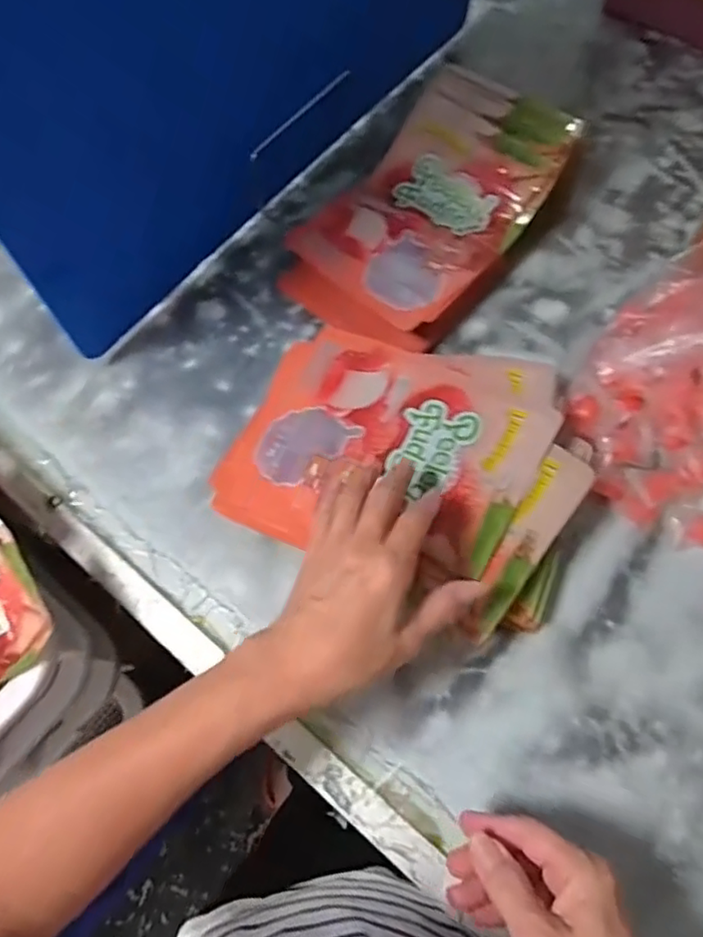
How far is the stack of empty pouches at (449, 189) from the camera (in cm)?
57.6
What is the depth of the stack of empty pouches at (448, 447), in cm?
48.1
